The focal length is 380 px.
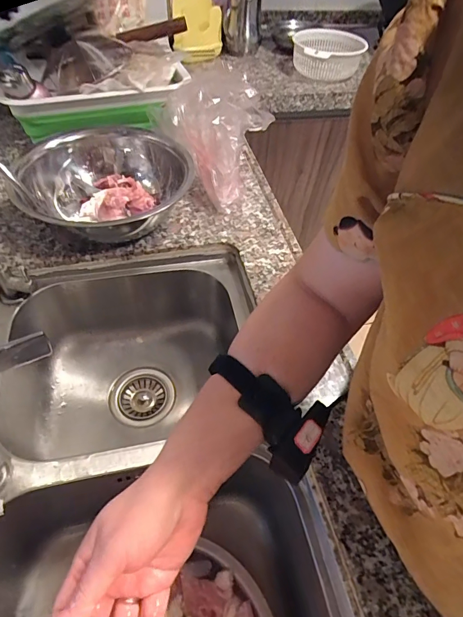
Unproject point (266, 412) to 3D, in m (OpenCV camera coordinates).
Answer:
(0.030, 0.087, 0.322)

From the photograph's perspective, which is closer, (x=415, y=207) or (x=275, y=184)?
(x=415, y=207)

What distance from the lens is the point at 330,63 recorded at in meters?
1.10

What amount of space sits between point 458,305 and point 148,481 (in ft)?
0.78

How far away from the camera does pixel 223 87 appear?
615 mm

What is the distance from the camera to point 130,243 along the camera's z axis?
0.62 m

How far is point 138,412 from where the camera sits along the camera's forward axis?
2.193ft

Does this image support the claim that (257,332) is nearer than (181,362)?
Yes

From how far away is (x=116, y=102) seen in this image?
750 mm

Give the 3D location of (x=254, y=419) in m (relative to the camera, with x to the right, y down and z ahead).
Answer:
(0.019, 0.092, 0.318)

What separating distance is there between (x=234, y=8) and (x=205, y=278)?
1.02 meters

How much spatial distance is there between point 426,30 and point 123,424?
61.3 cm

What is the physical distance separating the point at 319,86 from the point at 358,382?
1068 mm

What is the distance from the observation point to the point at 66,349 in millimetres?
688

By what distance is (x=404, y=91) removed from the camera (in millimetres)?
200

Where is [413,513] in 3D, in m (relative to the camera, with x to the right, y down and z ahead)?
(0.131, 0.147, 0.275)

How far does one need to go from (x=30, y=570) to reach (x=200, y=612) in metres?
0.23

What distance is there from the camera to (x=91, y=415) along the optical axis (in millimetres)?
632

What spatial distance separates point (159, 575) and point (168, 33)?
43.32 inches

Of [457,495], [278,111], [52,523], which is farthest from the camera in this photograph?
[278,111]

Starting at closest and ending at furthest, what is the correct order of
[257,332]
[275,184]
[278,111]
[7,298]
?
1. [257,332]
2. [7,298]
3. [278,111]
4. [275,184]

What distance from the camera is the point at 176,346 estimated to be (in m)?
0.72

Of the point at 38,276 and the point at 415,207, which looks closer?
the point at 415,207
